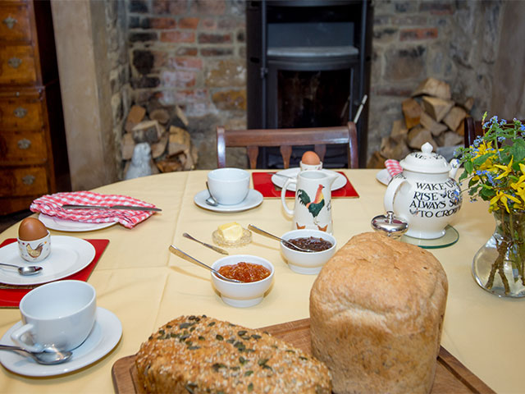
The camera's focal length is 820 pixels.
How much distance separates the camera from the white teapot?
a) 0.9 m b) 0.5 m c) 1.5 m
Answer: c
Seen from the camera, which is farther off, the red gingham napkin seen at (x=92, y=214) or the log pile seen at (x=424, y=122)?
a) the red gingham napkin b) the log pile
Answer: b
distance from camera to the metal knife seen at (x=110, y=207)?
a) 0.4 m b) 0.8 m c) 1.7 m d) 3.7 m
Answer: c
